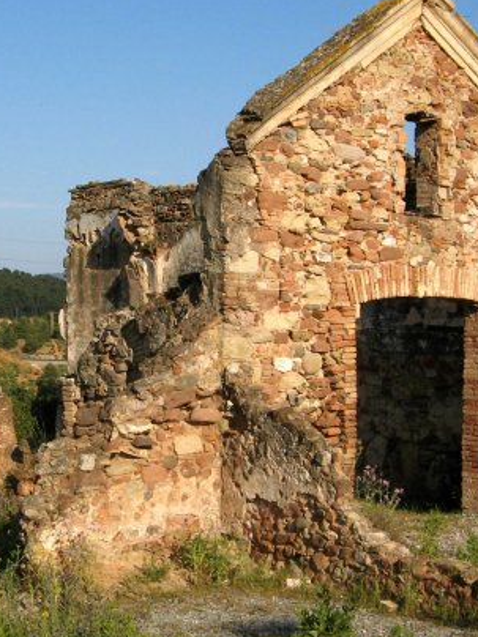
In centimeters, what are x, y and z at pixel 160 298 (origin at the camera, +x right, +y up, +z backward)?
(-76, 19, -962)

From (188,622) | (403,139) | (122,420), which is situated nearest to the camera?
(188,622)

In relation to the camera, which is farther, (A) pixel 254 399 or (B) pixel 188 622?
(A) pixel 254 399

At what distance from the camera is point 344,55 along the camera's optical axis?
8.95 metres

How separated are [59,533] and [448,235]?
184 inches

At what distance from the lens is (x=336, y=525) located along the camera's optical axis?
759cm

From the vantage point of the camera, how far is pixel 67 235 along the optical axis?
12.5 meters

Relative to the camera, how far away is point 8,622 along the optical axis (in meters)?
6.01

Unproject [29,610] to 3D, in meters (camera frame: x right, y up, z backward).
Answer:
(-1.36, -1.90, -6.63)

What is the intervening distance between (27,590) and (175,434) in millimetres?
1713

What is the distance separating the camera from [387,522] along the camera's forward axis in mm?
7738

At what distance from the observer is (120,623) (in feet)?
19.3

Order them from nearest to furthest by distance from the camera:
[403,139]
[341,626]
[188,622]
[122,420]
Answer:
1. [341,626]
2. [188,622]
3. [122,420]
4. [403,139]

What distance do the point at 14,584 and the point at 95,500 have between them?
85 cm

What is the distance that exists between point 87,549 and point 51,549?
0.94 ft

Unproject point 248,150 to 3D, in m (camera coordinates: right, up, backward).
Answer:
(0.08, 1.45, -8.59)

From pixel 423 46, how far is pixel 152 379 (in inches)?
168

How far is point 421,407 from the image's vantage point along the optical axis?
11.5 m

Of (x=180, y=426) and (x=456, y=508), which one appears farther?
(x=456, y=508)

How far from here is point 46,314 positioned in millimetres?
59662

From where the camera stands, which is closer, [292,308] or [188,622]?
[188,622]

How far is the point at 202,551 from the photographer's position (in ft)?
26.8

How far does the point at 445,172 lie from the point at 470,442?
2704mm
